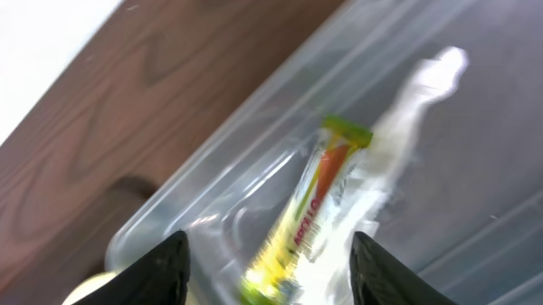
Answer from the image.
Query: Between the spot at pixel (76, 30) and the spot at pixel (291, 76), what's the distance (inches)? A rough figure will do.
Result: 9
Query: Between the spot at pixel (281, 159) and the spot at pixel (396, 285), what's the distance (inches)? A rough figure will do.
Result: 6
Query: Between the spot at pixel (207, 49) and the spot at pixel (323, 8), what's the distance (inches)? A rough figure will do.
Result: 4
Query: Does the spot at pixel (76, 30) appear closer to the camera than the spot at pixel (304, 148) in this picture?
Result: Nope
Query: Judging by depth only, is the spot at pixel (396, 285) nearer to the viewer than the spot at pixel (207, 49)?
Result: Yep
